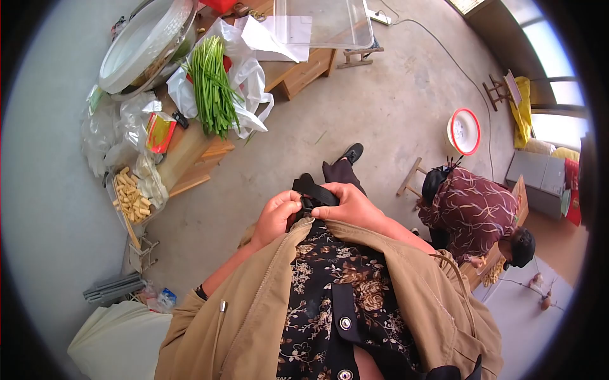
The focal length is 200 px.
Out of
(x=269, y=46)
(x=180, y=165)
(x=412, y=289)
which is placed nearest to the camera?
(x=412, y=289)

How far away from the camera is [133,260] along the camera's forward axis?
1.256m

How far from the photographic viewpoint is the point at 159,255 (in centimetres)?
159.8

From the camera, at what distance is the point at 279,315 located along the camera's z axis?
5.53 inches

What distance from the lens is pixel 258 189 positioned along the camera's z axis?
1324mm

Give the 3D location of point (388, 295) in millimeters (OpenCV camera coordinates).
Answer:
(101, 124, 171)

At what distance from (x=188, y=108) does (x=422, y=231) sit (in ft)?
5.463

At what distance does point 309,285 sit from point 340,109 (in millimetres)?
1196

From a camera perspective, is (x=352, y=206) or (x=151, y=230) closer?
(x=352, y=206)

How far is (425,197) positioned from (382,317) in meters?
0.989

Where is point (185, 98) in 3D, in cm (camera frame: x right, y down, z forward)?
(-35.9, -27.1, 51.6)

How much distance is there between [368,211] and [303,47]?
48.2cm

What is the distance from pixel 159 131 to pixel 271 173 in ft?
2.802

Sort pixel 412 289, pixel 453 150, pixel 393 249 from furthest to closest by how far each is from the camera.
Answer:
pixel 453 150 → pixel 393 249 → pixel 412 289

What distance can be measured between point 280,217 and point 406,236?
0.222 meters

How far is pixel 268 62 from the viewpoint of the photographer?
0.509 metres

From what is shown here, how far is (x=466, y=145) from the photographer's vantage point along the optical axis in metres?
1.094

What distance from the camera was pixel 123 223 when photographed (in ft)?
1.916

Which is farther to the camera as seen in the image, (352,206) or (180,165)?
(180,165)

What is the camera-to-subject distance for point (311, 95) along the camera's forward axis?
3.923 ft

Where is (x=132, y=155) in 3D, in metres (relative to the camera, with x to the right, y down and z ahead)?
(-0.644, -0.106, 0.561)

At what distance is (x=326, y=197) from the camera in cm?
32.1
